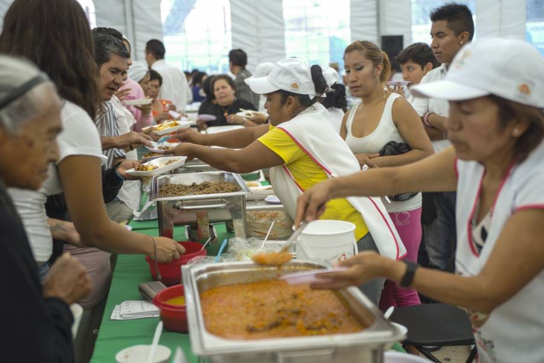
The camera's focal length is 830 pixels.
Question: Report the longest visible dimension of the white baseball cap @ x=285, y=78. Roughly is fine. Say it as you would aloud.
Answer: Twenty-six centimetres.

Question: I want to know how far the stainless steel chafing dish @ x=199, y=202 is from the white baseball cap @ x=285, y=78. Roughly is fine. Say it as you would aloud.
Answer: Fifty-nine centimetres.

